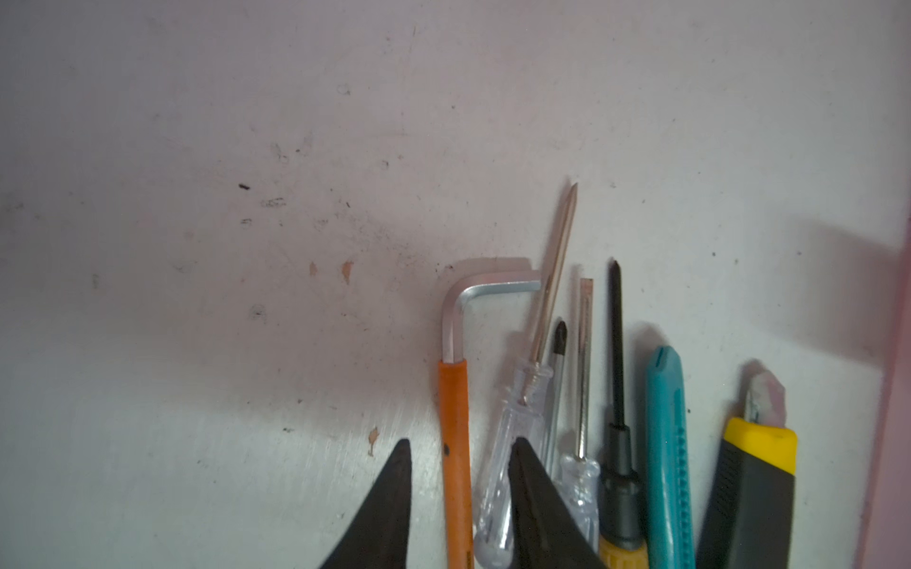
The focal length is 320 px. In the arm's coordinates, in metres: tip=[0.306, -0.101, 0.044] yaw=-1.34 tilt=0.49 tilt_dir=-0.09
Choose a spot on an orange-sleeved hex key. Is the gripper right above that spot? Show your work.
Orange-sleeved hex key: pixel (456, 468)
Spot straight below the gripper: (442, 420)
Error right in the image ≈ 0.005 m
Error up in the image ≈ -0.018 m
Image right, in the arm's axes = (cos(yaw), sin(yaw)) = (cos(-1.34), sin(-1.34)) = (0.229, -0.973)
Image up, in the arm's axes = (-sin(yaw), cos(yaw)) = (0.973, 0.229)
Move = error right × image right + error up × image up = 0.005 × (0.229, -0.973) + (-0.018) × (0.973, 0.229) = (-0.016, -0.009) m
Target = tip + move = (0.306, -0.101) + (-0.016, -0.009) = (0.290, -0.110) m
Distance to move = √((-0.016)² + (-0.009)²) = 0.018 m
Lined up (within 0.02 m)? 0.018 < 0.02, so yes
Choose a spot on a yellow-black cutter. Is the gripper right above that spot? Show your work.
Yellow-black cutter: pixel (755, 482)
Spot straight below the gripper: (442, 420)
Error right in the image ≈ 0.140 m
Error up in the image ≈ -0.034 m
Image right, in the arm's axes = (cos(yaw), sin(yaw)) = (cos(-1.34), sin(-1.34)) = (0.229, -0.973)
Image up, in the arm's axes = (-sin(yaw), cos(yaw)) = (0.973, 0.229)
Move = error right × image right + error up × image up = 0.140 × (0.229, -0.973) + (-0.034) × (0.973, 0.229) = (-0.001, -0.144) m
Target = tip + move = (0.306, -0.101) + (-0.001, -0.144) = (0.305, -0.245) m
Distance to move = √((-0.001)² + (-0.144)²) = 0.144 m
Lined up (within 0.02 m)? 0.144 ≥ 0.02, so no
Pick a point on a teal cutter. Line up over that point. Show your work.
Teal cutter: pixel (668, 444)
Spot straight below the gripper: (442, 420)
Error right in the image ≈ 0.090 m
Error up in the image ≈ -0.011 m
Image right, in the arm's axes = (cos(yaw), sin(yaw)) = (cos(-1.34), sin(-1.34)) = (0.229, -0.973)
Image up, in the arm's axes = (-sin(yaw), cos(yaw)) = (0.973, 0.229)
Move = error right × image right + error up × image up = 0.090 × (0.229, -0.973) + (-0.011) × (0.973, 0.229) = (0.010, -0.090) m
Target = tip + move = (0.306, -0.101) + (0.010, -0.090) = (0.316, -0.191) m
Distance to move = √(0.010² + (-0.090)²) = 0.091 m
Lined up before the move (within 0.02 m)? 0.091 ≥ 0.02, so no
